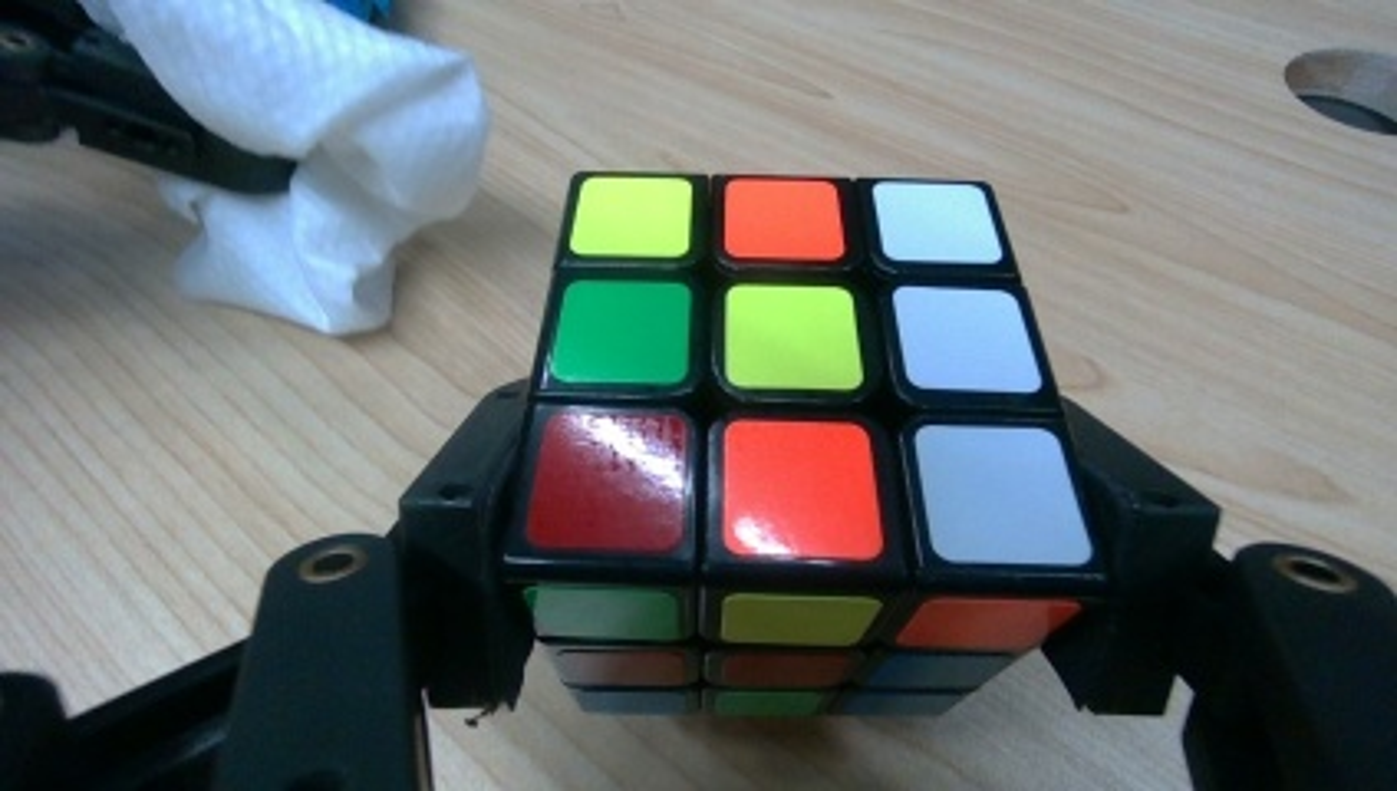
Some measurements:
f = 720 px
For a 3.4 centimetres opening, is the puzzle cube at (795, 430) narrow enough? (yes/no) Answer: No.
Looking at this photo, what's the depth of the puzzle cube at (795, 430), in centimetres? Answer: 7.6 centimetres.
